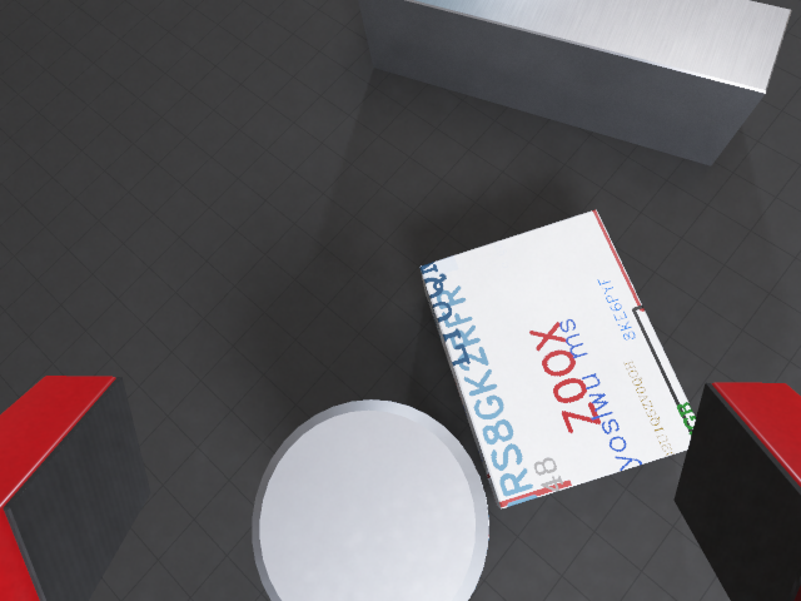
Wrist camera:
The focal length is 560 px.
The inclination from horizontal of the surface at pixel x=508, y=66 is 90 deg.
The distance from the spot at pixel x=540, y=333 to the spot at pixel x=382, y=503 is 11.5 centimeters.
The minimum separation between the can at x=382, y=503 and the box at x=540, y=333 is 0.6 centimeters.
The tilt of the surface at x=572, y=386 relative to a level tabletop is 0 deg.
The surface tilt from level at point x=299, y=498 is 0 deg.
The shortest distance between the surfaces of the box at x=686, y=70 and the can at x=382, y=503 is 19.6 centimeters.
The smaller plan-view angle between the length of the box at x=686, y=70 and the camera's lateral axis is 24 deg.
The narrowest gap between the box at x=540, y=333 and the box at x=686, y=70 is 7.0 centimeters.
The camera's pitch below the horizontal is 70 deg.
